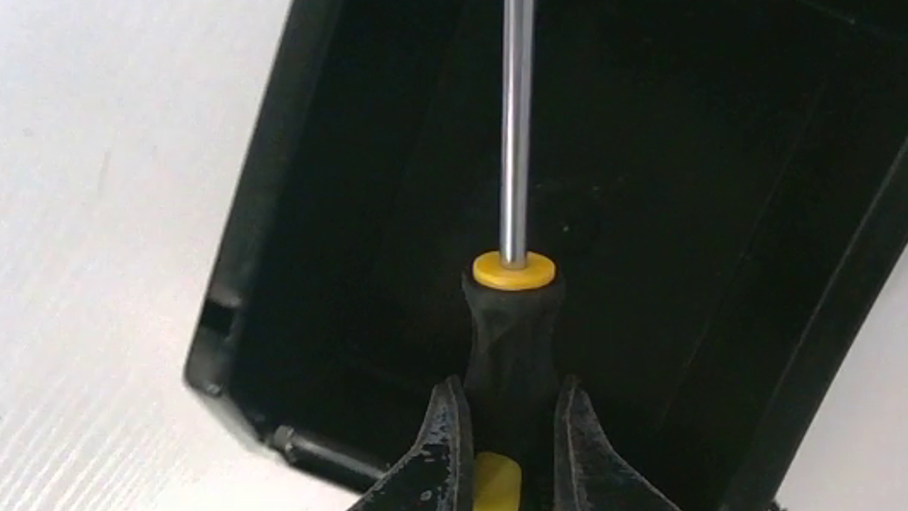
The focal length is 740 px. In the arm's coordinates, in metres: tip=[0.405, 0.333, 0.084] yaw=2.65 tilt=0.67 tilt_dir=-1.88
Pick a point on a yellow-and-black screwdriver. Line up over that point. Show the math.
Yellow-and-black screwdriver: pixel (513, 282)
Spot straight below the gripper: (556, 318)
Error right in the picture ≈ 0.003 m
Error up in the picture ≈ 0.029 m
Picture right, in the arm's axes = (cos(yaw), sin(yaw)) = (cos(2.65), sin(2.65)) = (-0.882, 0.472)
Picture up, in the arm's axes = (-sin(yaw), cos(yaw)) = (-0.472, -0.882)
Move = error right × picture right + error up × picture up = 0.003 × (-0.882, 0.472) + 0.029 × (-0.472, -0.882) = (-0.016, -0.024) m
New position = tip + move = (0.405, 0.333) + (-0.016, -0.024) = (0.389, 0.309) m
Length of the move = √((-0.016)² + (-0.024)²) = 0.029 m
Lined up before the move (within 0.02 m)? 0.029 ≥ 0.02, so no
